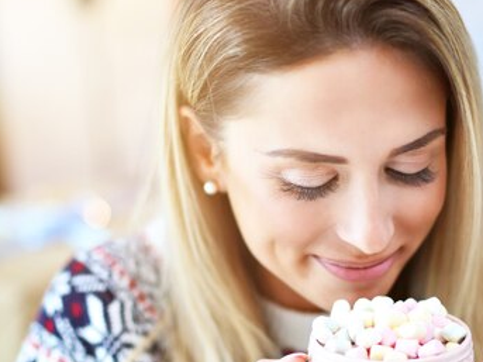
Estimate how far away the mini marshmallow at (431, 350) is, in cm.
85.2
